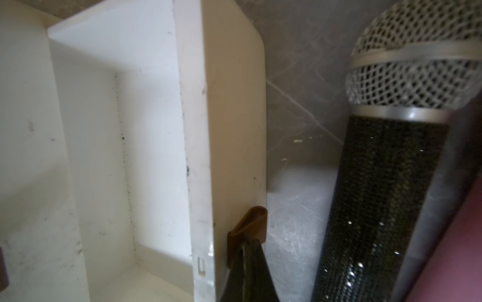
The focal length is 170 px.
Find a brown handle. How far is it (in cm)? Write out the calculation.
Position in the image: (248, 222)
Edge pixels: (227, 258), (267, 213)
Size in the image = sqrt((267 - 227)^2 + (258 - 213)^2) = 60 px
Actual size ≈ 3.5 cm
Distance = focal length * actual size / size in the image = 170 * 3.5 / 60 = 9.9 cm
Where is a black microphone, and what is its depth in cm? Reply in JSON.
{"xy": [386, 183], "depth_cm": 7.9}
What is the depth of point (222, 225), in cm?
8.6
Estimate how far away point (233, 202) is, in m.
0.095
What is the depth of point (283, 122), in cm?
13.3
